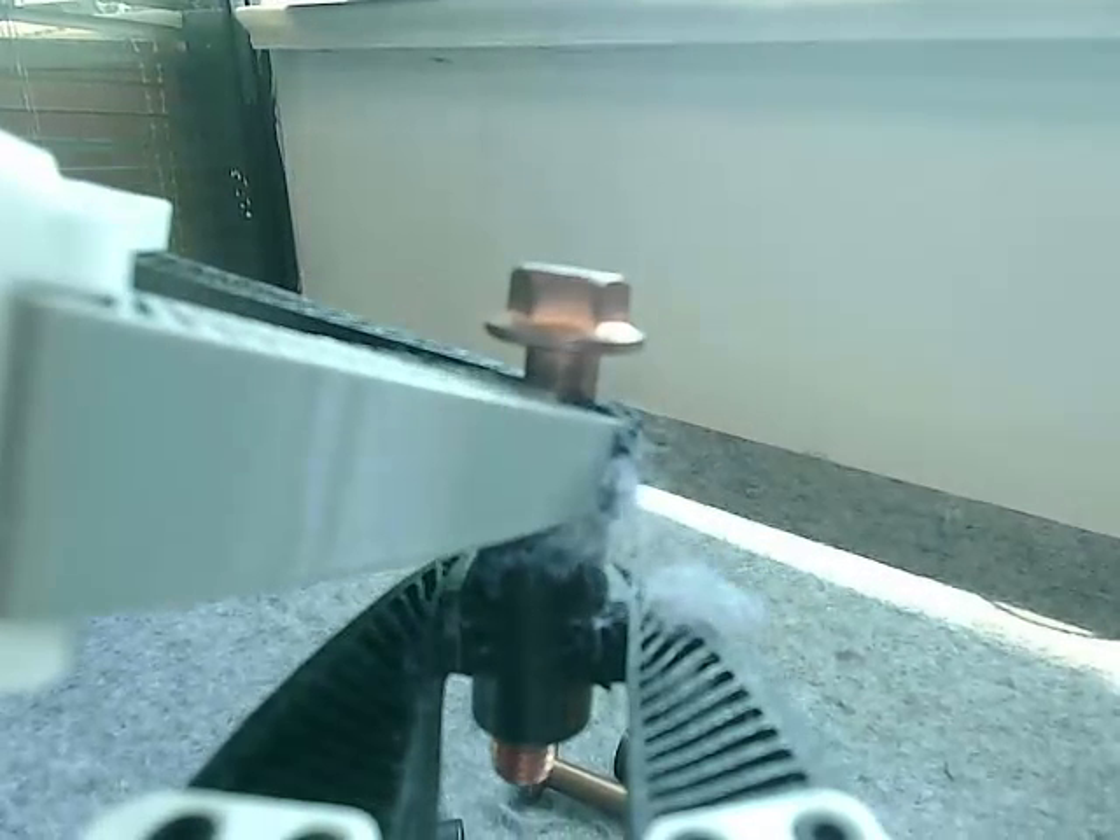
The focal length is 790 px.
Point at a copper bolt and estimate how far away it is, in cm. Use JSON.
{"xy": [566, 314], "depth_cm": 10.4}
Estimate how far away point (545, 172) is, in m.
0.573
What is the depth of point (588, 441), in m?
0.104
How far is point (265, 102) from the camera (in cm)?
70.4
